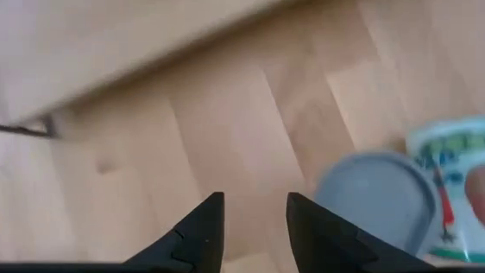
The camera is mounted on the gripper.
Along where the gripper points, the separation between its tips and the green-and-red labelled can at column 467, row 190 is 5 cm.
To grasp the green-and-red labelled can at column 467, row 190, the jaws have to slide right.
